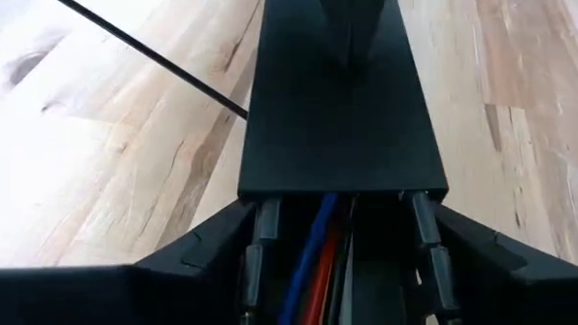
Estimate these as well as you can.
(1) How far must the arm move sideways so the gripper is aligned with the thin dark strip at (160, 62)?
(a) left: 9.8 centimetres
(b) right: 9.8 centimetres
Solution: a
(2) If the gripper moves 7.6 centimetres in the direction it points, is it still short of the thin dark strip at (160, 62), or not?
(a) No
(b) Yes
Solution: b
(3) Up or down, and how much, to bring the fingers in line with the thin dark strip at (160, 62) in the wrist camera picture?
(a) down: 4.3 centimetres
(b) up: 4.3 centimetres
Solution: b
